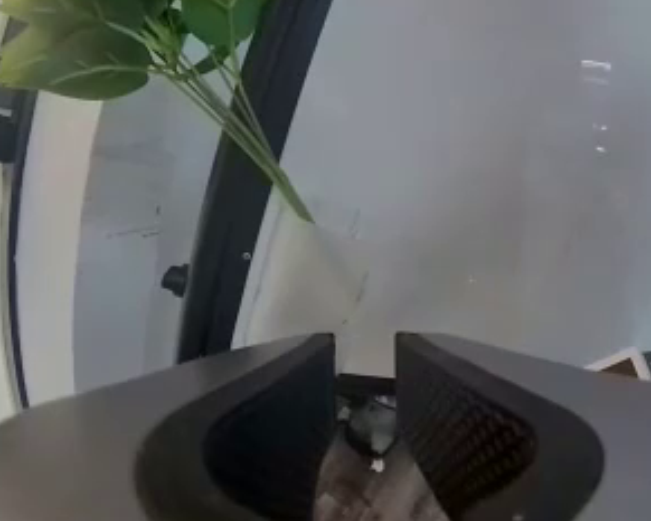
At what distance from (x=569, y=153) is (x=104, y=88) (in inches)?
14.22

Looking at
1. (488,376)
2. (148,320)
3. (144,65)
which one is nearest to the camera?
(488,376)

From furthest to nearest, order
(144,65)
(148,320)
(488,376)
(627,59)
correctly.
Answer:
(148,320) → (627,59) → (144,65) → (488,376)

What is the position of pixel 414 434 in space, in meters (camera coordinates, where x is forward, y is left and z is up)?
(0.110, -0.028, -0.059)

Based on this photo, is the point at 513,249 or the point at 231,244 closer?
the point at 231,244

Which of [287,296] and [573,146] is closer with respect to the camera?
[287,296]

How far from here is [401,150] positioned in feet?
0.750

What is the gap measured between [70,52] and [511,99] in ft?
0.986

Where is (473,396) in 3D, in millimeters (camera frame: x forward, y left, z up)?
(76, -33, -34)

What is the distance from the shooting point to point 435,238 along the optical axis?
26.0 centimetres

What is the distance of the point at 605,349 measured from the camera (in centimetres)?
35.3

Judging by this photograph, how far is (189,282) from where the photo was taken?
0.769ft

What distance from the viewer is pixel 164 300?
42.8cm

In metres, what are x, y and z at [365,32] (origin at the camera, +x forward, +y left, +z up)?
(0.191, -0.024, 0.152)

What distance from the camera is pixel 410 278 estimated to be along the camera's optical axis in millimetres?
273

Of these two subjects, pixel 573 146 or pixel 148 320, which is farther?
pixel 148 320

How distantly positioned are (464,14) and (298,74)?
0.133 meters

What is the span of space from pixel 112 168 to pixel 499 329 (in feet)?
1.347

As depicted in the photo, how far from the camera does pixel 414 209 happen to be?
24.8cm

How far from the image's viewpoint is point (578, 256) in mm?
286

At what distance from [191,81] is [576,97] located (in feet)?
1.004

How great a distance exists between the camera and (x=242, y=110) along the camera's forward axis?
0.186 metres

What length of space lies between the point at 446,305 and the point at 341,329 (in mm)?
134
